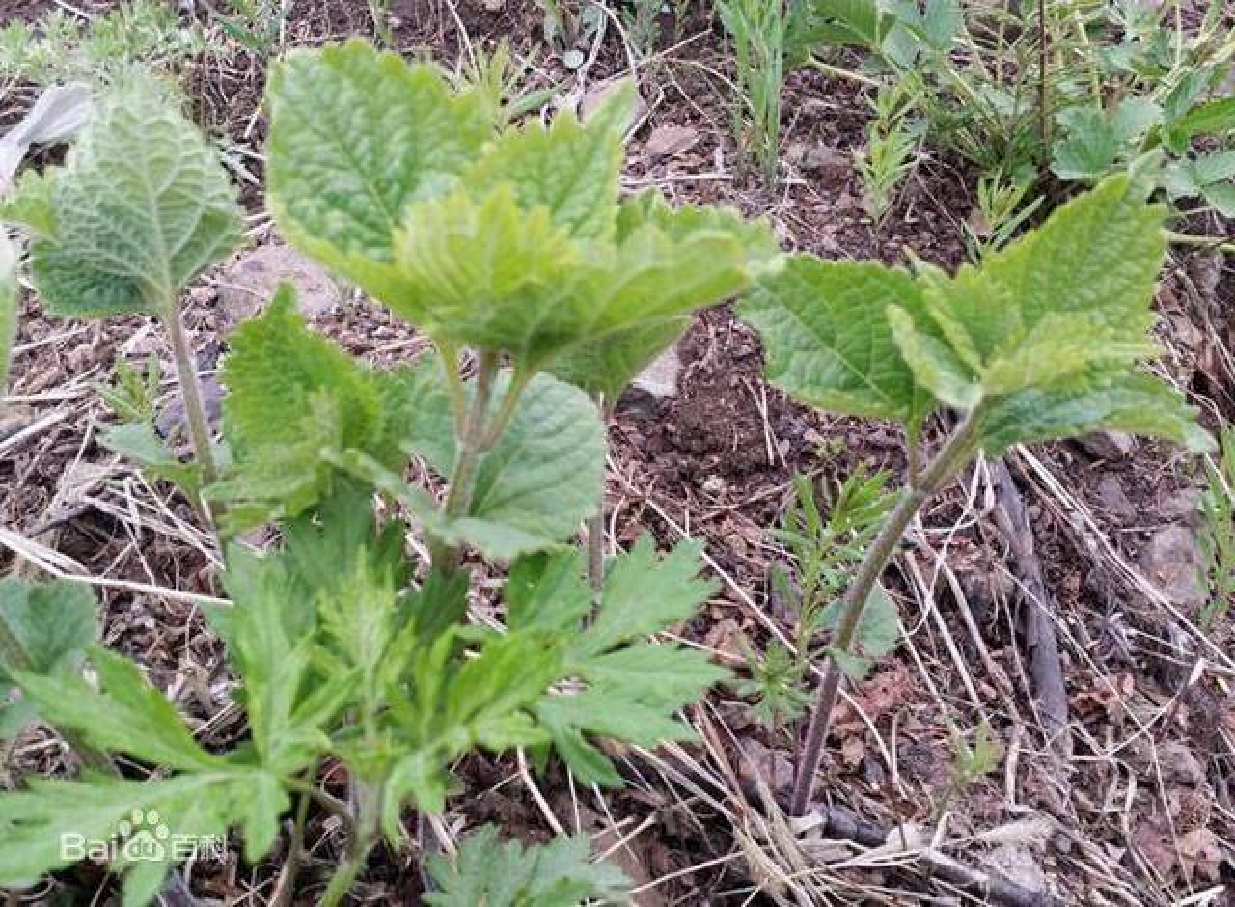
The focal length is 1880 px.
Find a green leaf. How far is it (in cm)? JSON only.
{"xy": [1046, 302], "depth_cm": 50.1}
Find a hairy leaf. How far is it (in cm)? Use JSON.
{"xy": [363, 153], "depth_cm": 47.4}
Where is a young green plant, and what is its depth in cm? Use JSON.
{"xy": [973, 363], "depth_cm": 47.7}
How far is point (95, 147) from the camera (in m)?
0.52
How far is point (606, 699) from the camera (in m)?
0.47
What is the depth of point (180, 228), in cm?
53.1
